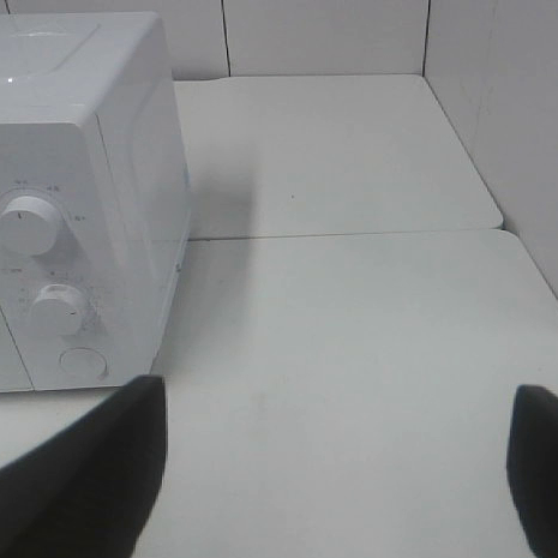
| left or right the round white door button at (82,363) | left |
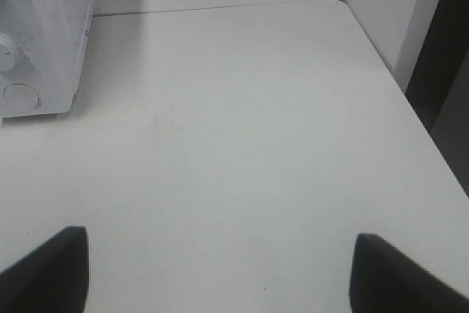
| left or right the round white door button at (20,94) | left |
